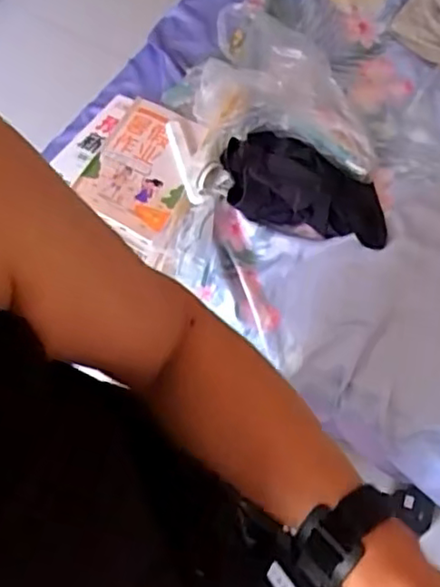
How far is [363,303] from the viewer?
116.3cm

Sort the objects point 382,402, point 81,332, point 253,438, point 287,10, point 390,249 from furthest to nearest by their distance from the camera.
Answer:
point 287,10, point 390,249, point 382,402, point 253,438, point 81,332

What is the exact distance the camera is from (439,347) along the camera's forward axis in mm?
1100

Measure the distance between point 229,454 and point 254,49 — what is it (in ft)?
3.83

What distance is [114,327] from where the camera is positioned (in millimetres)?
317

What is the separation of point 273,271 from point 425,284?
293 millimetres

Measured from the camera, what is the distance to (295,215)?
4.031 feet

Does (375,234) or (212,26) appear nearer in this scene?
(375,234)

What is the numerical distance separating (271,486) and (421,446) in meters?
0.73

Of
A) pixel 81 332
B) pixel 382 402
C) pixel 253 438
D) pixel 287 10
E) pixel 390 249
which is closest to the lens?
pixel 81 332

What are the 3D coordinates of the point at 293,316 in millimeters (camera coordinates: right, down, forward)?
(138, 41, 1145)

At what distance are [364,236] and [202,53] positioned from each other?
58.5 cm

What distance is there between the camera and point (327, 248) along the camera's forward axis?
1206 mm

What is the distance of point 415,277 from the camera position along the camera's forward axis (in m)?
1.17

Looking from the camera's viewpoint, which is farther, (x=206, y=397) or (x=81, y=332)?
(x=206, y=397)

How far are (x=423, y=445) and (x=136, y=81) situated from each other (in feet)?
3.38

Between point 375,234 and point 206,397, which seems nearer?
point 206,397

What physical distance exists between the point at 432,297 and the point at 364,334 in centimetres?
15.1

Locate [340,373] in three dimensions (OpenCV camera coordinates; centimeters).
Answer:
(21.6, 14.1, 109.5)

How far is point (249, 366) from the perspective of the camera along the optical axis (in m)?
0.39

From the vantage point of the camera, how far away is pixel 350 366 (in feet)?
3.61

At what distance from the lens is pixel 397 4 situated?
4.337ft

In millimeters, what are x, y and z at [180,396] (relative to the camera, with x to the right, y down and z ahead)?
(-23, 63, 394)
